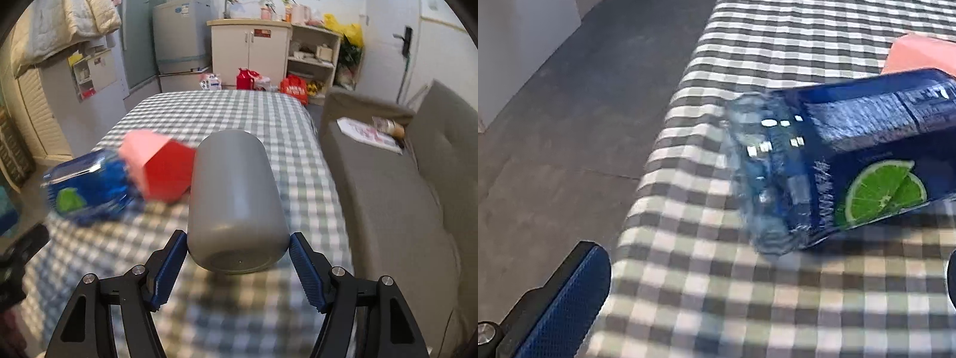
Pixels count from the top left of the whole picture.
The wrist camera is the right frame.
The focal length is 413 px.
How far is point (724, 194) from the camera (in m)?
0.21
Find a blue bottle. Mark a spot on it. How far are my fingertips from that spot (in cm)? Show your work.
Where the fingertips would meet: pixel (776, 237), depth ≈ 13.1 cm
Blue bottle: pixel (852, 153), depth ≈ 15.1 cm
Forward = object depth − fingertip depth = 15.1 − 13.1 = 2.0 cm
Right of the fingertips ≈ 2.8 cm
Down from the fingertips ≈ -2.6 cm
Distance = √(forward² + right² + down²) = √(2.0² + 2.8² + (-2.6)²) = 4.3 cm
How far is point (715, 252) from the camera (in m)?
0.19
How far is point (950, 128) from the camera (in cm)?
16.4
